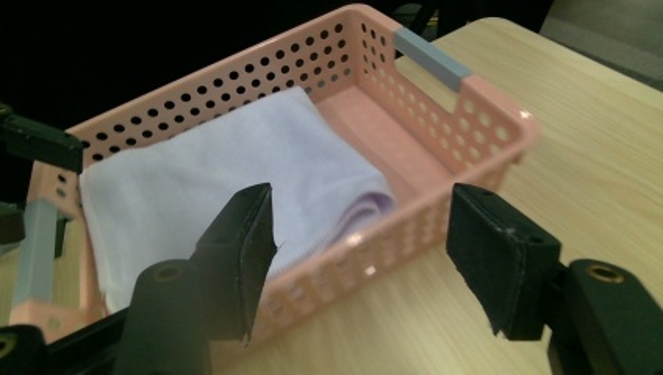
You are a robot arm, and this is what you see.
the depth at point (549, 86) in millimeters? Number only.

315

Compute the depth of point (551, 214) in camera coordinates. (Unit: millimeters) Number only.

241

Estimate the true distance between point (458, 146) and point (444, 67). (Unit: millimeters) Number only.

57

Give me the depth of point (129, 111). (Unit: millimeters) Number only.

278

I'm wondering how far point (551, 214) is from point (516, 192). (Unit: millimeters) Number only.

27

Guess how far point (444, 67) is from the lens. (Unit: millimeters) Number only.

233

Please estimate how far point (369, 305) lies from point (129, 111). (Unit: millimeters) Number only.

244

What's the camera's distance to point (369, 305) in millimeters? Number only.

228

